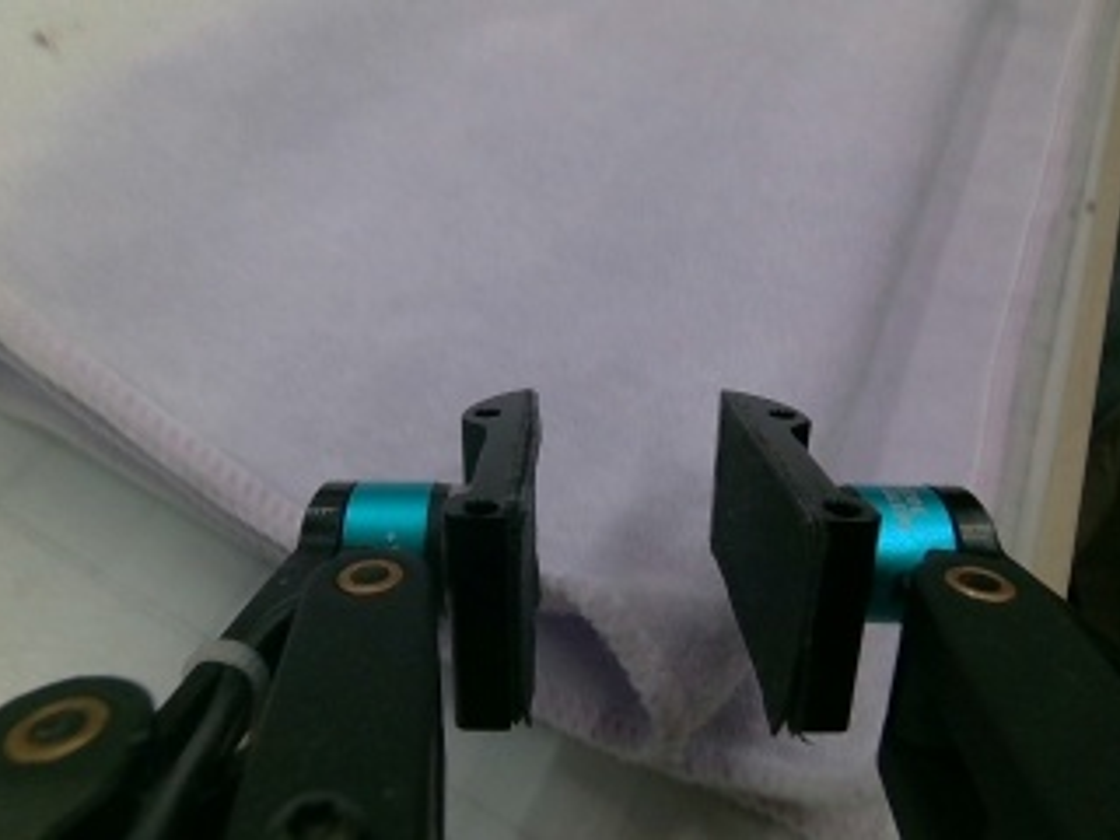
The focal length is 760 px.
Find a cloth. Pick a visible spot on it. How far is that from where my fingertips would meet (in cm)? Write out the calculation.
Where the fingertips would meet: at (618, 470), depth ≈ 11.4 cm
Cloth: at (386, 208), depth ≈ 17.4 cm
Ahead = object depth - fingertip depth = 17.4 - 11.4 = 6.0 cm
Right of the fingertips ≈ -4.8 cm
Down from the fingertips ≈ -5.6 cm
Distance = sqrt(ahead^2 + right^2 + down^2) = sqrt(6.0^2 + (-4.8)^2 + (-5.6)^2) = 9.5 cm
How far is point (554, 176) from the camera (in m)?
0.18
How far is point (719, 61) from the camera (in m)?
0.21
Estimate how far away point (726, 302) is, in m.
0.17
